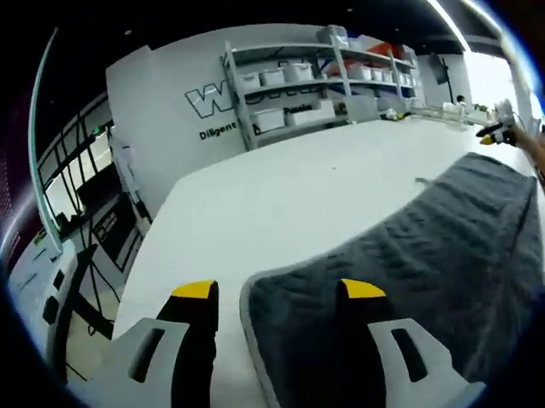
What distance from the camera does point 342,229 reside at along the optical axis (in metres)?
0.22

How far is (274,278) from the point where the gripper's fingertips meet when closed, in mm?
49

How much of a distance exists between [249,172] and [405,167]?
0.45m

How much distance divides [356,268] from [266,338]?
0.347 ft

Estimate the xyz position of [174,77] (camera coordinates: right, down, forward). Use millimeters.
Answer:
(-1400, -1720, 1725)

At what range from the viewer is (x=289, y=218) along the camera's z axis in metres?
0.28

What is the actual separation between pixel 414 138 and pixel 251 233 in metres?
0.71

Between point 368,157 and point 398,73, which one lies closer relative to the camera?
point 368,157

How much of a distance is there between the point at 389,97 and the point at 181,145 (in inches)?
166.94

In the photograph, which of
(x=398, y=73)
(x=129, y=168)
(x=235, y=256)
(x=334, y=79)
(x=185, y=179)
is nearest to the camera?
(x=235, y=256)

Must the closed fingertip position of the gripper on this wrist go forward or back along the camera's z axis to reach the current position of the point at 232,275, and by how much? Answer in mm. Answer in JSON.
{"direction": "forward", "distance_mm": 73}

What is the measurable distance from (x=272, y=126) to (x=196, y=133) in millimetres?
1050

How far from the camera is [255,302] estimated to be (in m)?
0.14

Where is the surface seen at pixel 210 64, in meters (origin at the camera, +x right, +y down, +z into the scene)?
(-0.926, -1.963, 1.858)

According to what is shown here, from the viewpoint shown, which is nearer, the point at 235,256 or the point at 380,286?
the point at 380,286

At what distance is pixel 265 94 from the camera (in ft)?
7.57

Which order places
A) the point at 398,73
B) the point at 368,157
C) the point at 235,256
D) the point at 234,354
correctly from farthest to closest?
1. the point at 398,73
2. the point at 368,157
3. the point at 235,256
4. the point at 234,354

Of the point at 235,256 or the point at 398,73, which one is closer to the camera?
the point at 235,256

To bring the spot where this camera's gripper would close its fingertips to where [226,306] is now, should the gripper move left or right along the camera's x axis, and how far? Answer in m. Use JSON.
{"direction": "left", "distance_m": 0.049}

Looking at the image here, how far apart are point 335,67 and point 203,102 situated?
2297mm

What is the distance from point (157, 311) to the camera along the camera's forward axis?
0.519 feet

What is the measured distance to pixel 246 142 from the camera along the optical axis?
2405 millimetres

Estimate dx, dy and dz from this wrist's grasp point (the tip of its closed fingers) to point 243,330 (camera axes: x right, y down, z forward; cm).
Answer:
(-2.8, 6.4, 0.8)

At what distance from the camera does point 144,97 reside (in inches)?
63.67

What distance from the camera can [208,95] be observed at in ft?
6.69

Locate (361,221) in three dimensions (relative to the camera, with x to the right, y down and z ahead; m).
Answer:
(0.114, 0.024, 0.224)

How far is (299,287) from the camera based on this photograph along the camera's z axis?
154mm
